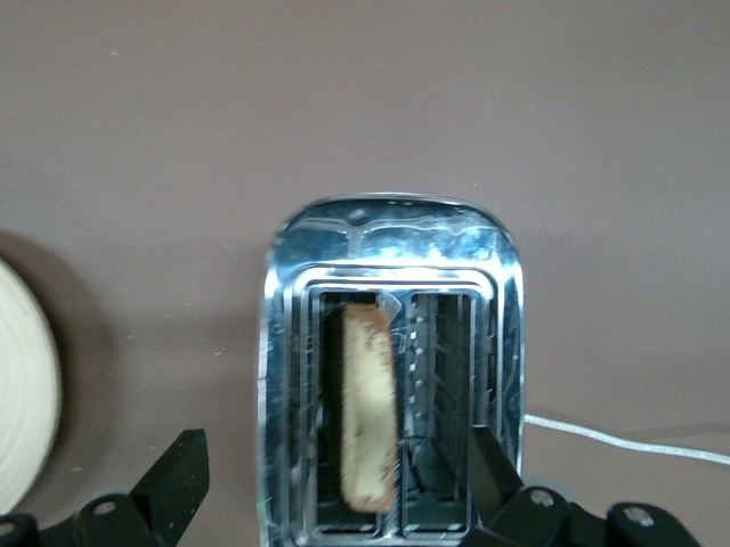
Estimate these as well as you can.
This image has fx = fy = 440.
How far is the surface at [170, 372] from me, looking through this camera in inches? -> about 16.6in
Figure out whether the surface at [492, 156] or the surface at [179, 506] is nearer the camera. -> the surface at [179, 506]
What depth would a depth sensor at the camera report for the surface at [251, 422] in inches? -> about 16.7in
